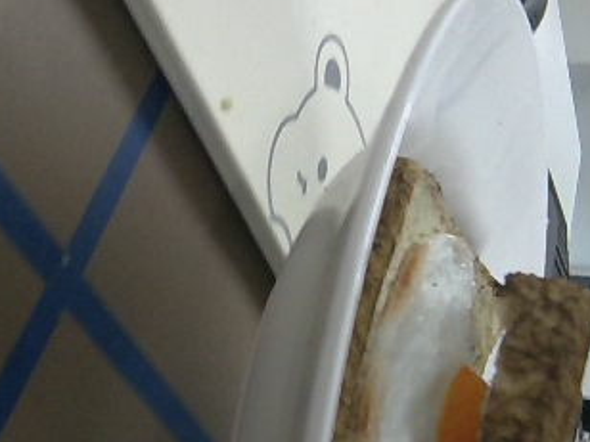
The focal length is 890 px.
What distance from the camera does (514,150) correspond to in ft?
0.898

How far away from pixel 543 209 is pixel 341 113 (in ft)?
0.372

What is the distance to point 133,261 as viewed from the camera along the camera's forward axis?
25.0 centimetres

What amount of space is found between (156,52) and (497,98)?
0.097 m

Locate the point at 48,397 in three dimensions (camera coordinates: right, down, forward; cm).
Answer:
(-6.1, 4.4, 22.0)

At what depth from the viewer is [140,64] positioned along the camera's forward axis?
24.8 cm

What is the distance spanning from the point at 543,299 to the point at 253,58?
0.173m

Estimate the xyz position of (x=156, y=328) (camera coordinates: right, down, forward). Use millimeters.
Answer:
(-41, 32, 262)

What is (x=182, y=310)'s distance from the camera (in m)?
0.276

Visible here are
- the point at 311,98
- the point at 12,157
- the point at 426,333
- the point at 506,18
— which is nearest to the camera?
the point at 426,333

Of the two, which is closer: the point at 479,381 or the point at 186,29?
the point at 479,381

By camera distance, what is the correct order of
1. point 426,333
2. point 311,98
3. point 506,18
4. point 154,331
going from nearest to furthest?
point 426,333 < point 506,18 < point 154,331 < point 311,98

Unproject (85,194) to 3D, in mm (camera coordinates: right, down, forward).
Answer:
(-55, -7, 229)

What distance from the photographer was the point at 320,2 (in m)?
0.356

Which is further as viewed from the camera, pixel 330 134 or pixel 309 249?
pixel 330 134

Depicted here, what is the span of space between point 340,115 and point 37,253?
19.2 cm

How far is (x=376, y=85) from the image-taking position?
419 mm

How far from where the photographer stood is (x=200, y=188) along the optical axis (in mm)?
282

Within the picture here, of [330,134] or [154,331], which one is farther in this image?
[330,134]

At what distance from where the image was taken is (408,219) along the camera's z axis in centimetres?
17.6

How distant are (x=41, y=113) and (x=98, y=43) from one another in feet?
0.098

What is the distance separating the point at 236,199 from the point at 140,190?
4.6 cm

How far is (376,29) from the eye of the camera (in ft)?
1.367
